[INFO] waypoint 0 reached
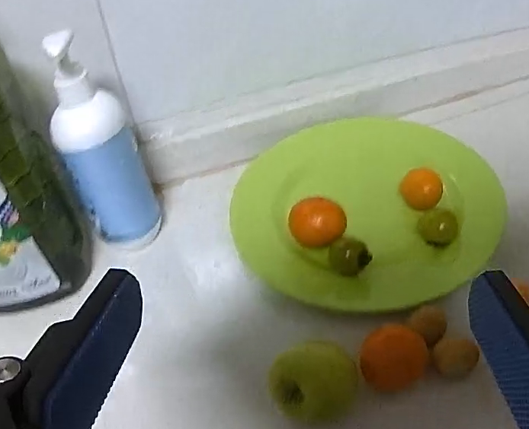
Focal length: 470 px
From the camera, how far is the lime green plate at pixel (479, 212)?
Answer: Roughly 13.4 inches
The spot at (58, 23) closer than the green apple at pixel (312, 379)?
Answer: Nope
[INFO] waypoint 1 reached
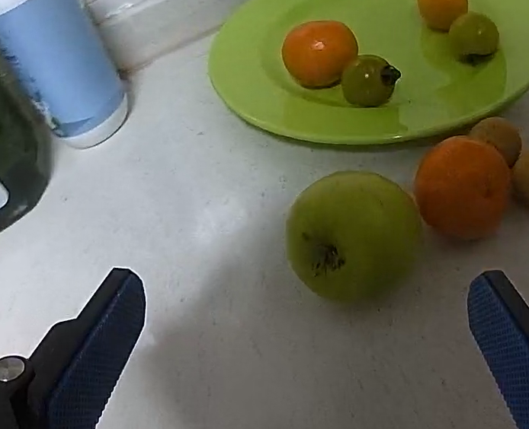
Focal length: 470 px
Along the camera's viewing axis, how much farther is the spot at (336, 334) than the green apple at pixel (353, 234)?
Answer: Roughly 0.9 inches
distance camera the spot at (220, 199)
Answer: Roughly 9.4 inches
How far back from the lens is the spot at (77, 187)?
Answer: Roughly 10.9 inches
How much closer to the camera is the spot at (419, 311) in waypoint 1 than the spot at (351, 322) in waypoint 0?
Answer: 5.5 inches
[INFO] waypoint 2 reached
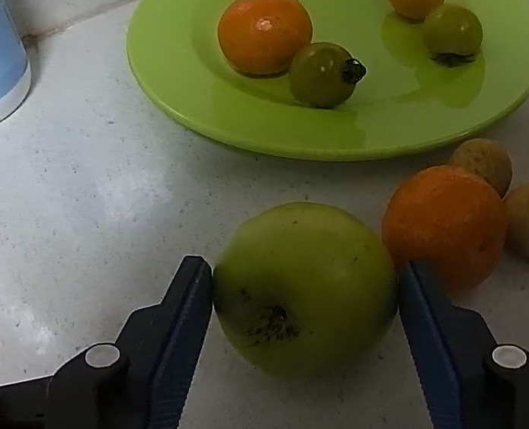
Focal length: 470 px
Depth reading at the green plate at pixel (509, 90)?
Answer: Roughly 6.8 inches
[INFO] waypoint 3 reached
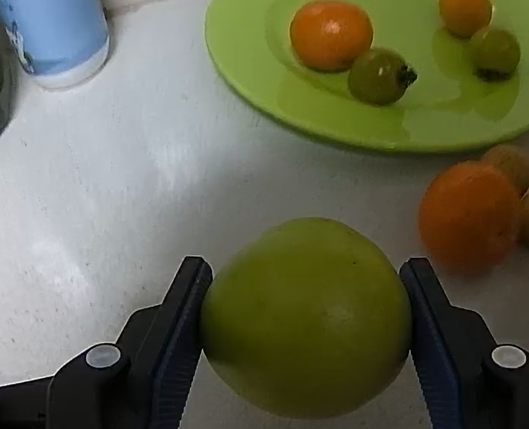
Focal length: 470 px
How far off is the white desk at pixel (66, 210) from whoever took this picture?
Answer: Roughly 8.1 inches
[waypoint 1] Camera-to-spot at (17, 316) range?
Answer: Roughly 8.8 inches
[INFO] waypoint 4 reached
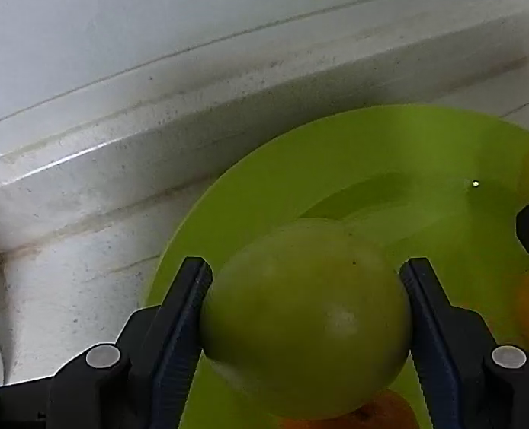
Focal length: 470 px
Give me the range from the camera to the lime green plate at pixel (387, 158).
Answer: Roughly 7.8 inches
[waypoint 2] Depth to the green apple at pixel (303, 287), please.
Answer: Roughly 4.2 inches
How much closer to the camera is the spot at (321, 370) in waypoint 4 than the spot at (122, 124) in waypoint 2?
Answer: 4.9 inches
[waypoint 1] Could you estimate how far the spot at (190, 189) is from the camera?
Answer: Roughly 9.8 inches
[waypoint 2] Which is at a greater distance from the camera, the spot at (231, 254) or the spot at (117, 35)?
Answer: The spot at (117, 35)
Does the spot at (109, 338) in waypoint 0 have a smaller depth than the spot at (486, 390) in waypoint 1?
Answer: Yep
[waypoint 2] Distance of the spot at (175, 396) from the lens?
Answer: Roughly 3.5 inches
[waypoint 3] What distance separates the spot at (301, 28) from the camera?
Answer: Roughly 8.6 inches
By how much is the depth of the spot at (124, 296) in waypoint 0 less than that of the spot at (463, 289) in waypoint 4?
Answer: 2.6 inches
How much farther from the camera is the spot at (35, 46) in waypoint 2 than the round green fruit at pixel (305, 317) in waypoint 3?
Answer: 6.9 inches
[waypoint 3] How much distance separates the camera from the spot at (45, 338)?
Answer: Roughly 6.7 inches
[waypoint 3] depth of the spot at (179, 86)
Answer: Roughly 9.9 inches
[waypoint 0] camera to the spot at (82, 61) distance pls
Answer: Roughly 14.2 inches
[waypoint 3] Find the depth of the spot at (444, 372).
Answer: Roughly 3.2 inches
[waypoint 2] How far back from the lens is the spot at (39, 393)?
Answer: Roughly 3.1 inches
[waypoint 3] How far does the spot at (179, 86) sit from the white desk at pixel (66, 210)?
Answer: Roughly 3.7 inches
